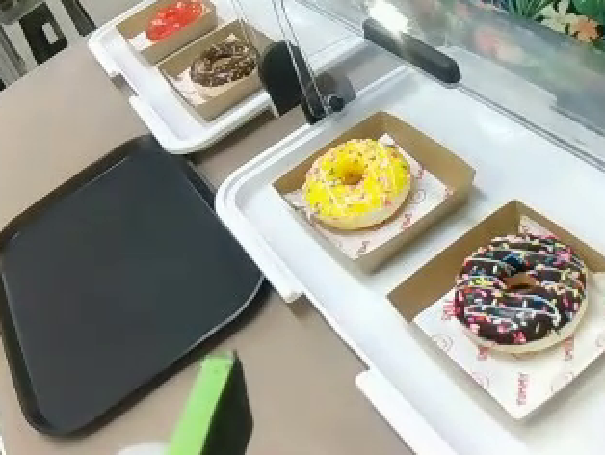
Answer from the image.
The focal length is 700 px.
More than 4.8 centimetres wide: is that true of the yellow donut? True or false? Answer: True.
